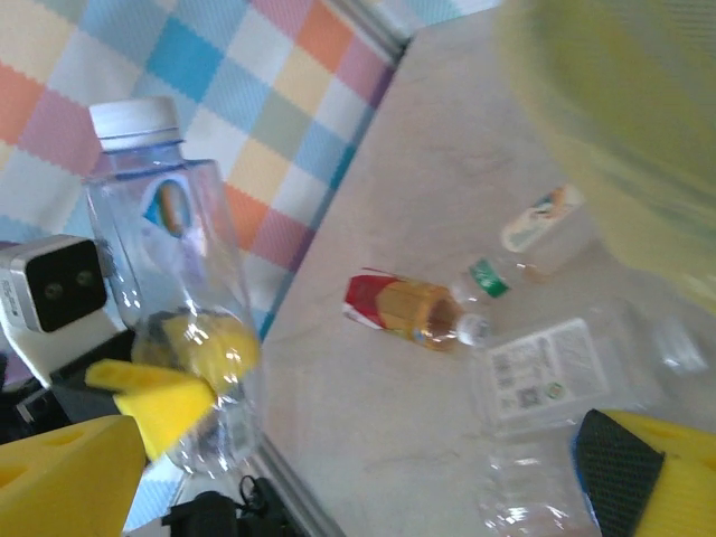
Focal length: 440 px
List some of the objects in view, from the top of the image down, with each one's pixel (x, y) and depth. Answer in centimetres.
1. yellow plastic basket: [622, 93], 18.7 cm
2. silver camera: [48, 284], 21.4 cm

